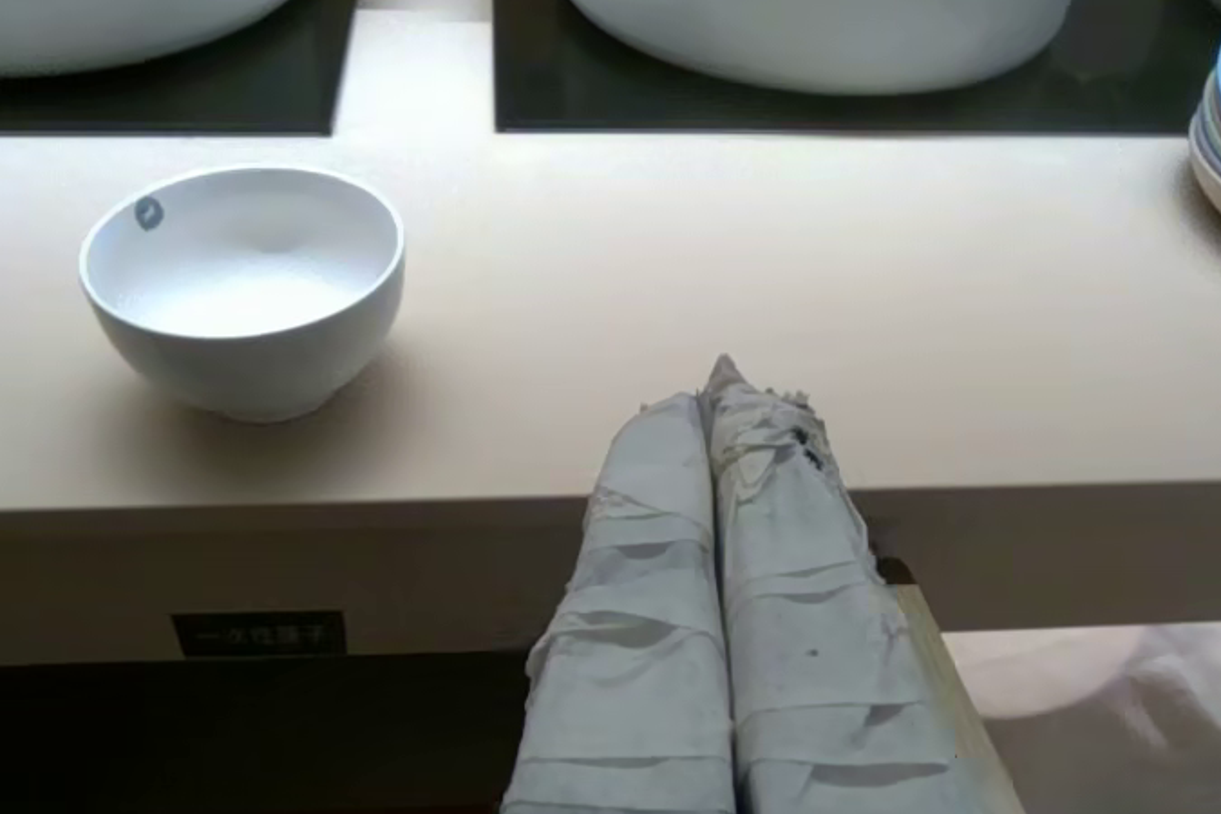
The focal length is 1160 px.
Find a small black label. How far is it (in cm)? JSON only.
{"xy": [259, 632], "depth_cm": 40.9}
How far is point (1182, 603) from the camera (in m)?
0.450
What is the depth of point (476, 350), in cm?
44.6
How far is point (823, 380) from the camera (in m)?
0.445
